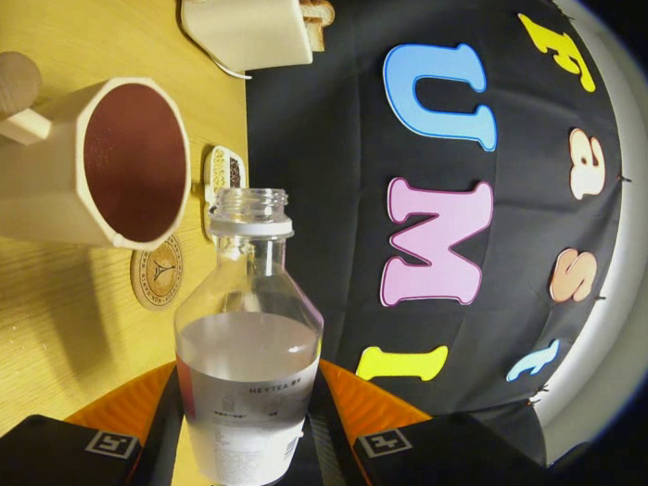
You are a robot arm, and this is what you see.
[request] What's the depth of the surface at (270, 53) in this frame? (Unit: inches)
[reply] 15.2
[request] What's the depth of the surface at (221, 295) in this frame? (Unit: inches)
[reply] 4.0
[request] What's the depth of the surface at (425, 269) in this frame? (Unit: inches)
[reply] 30.1
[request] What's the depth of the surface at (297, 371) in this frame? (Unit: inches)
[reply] 4.0
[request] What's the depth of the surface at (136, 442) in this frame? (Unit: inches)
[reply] 2.2
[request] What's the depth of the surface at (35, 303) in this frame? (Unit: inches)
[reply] 4.2
